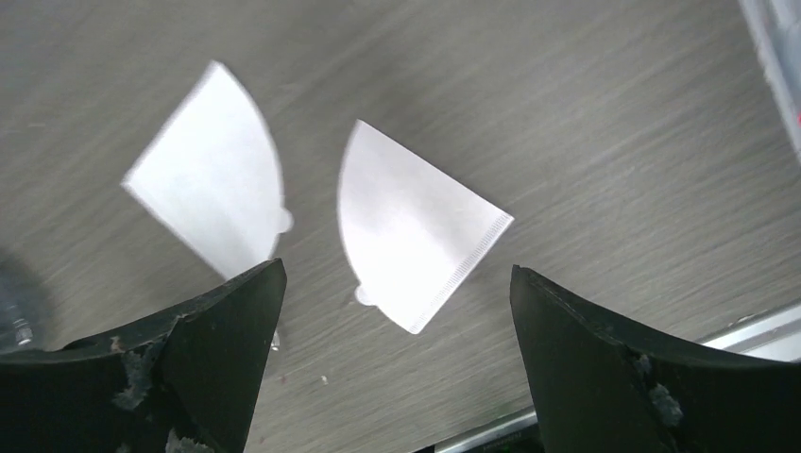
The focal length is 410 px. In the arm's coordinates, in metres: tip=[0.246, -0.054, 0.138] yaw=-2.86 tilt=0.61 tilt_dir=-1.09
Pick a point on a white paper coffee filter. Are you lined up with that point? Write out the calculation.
White paper coffee filter: at (421, 228)
Where the gripper would land if lowered vertically: (424, 198)
Offset right in the picture ≈ -0.001 m
Offset up in the picture ≈ -0.022 m
Picture right, in the arm's axes = (cos(yaw), sin(yaw)) = (cos(-2.86), sin(-2.86)) = (-0.961, -0.278)
Picture up, in the arm's axes = (-sin(yaw), cos(yaw)) = (0.278, -0.961)
Move = offset right × picture right + offset up × picture up = -0.001 × (-0.961, -0.278) + (-0.022) × (0.278, -0.961) = (-0.005, 0.021) m
Target = tip + move = (0.246, -0.054) + (-0.005, 0.021) = (0.241, -0.033) m
Length of the move = √((-0.005)² + 0.021²) = 0.022 m
Lined up (within 0.02 m)? 0.022 ≥ 0.02, so no
